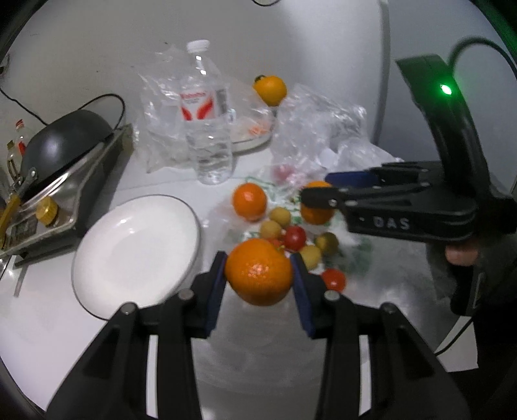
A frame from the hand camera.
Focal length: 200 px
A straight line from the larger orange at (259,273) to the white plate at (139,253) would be 183 mm long.
